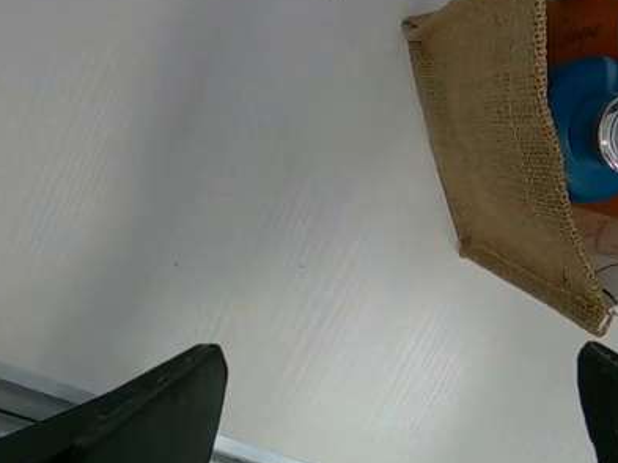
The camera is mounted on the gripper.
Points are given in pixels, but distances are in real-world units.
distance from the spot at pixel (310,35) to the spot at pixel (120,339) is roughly 201 mm
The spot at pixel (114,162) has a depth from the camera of 349 mm.
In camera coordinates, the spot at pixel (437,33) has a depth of 303 mm.
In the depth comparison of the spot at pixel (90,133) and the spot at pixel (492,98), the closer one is the spot at pixel (492,98).
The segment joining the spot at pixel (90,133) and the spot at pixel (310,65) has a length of 122 mm.
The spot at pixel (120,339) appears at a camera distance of 365 mm.
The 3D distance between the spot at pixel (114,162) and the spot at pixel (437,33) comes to 183 mm.
